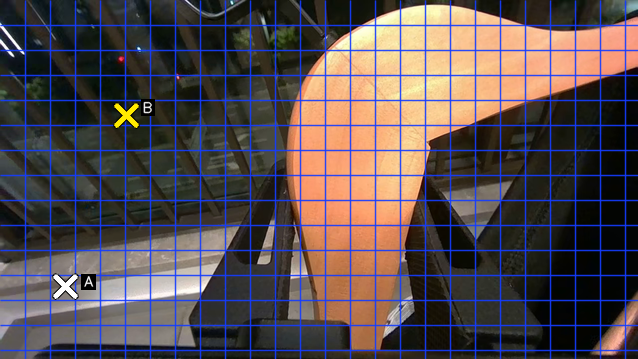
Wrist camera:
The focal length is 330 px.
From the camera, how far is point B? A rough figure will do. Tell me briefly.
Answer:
From the viewpoint of this photo, point B is 0.71 metres away.
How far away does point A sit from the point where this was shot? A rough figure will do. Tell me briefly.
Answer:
Point A has a depth from the camera of 0.94 metres.
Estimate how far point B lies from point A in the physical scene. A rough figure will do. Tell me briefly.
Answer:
Point B lies at a distance from point A of about 0.61 metres.
